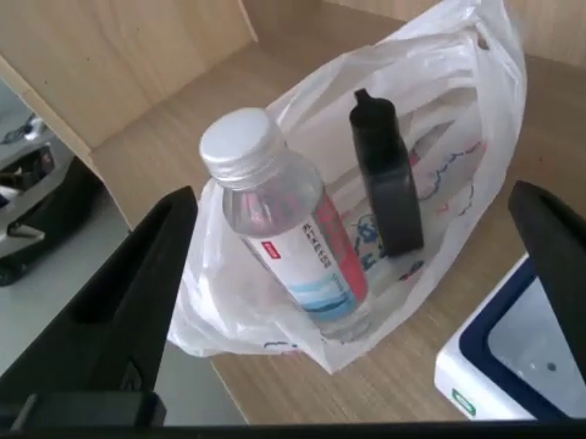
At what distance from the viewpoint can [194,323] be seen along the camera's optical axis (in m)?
0.33

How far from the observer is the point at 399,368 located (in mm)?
300

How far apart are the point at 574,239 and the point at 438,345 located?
0.24m

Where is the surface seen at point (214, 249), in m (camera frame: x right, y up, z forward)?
(-0.056, -0.021, 0.289)

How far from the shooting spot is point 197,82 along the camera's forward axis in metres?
0.68

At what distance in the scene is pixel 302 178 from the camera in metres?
0.20

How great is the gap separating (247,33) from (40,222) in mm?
1338

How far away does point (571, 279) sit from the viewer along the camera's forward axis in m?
0.09

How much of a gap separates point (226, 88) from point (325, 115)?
0.967 feet

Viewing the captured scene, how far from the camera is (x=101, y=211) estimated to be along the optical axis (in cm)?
178.0

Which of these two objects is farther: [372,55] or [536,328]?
[372,55]

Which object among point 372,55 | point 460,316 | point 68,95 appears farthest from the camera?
point 68,95

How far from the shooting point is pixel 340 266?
25.2cm

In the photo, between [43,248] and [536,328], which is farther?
[43,248]

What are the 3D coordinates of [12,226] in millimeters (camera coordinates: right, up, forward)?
(-1042, -25, 1547)

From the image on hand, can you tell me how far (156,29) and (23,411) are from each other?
0.64m

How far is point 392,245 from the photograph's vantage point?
1.116 ft

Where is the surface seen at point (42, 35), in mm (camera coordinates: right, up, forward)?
(-327, 240, 538)

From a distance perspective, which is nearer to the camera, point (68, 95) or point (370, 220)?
point (370, 220)

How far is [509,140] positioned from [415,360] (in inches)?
7.58

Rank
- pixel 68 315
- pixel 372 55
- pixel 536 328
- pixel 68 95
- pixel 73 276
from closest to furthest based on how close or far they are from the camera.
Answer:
pixel 68 315 → pixel 536 328 → pixel 372 55 → pixel 68 95 → pixel 73 276

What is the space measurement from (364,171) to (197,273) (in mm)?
141

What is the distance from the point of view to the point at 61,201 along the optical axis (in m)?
1.62
